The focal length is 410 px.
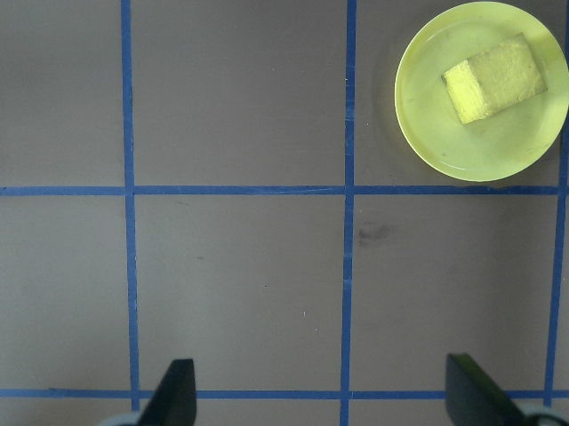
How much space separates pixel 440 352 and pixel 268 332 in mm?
200

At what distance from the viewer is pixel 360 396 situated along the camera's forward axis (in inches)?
18.88

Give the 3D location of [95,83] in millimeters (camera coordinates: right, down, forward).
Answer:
(-208, -139, 444)

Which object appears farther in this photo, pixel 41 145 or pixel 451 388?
pixel 41 145

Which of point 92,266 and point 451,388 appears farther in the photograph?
point 92,266

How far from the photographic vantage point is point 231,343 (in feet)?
1.552

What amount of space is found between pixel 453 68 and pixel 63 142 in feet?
1.370

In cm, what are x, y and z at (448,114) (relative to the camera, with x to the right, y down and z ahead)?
(17.4, -10.6, 44.5)

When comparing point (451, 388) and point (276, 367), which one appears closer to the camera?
point (451, 388)

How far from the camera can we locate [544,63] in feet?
1.424

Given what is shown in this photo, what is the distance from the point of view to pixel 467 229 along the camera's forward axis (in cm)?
46.1

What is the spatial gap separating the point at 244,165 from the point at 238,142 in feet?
0.085

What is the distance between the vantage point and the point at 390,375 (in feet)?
1.567

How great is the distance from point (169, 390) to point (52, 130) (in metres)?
0.420

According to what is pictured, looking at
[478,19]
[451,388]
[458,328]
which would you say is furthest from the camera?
[458,328]

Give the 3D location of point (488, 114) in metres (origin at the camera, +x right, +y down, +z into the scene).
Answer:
(0.192, -0.094, 0.394)

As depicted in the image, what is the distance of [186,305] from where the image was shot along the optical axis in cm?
46.8

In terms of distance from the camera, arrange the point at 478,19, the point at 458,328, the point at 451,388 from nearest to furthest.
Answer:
1. the point at 451,388
2. the point at 478,19
3. the point at 458,328

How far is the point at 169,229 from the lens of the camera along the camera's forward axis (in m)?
0.460

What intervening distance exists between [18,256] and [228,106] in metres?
0.293

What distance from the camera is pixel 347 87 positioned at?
0.445m

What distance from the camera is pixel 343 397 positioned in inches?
18.89

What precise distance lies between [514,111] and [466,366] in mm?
398
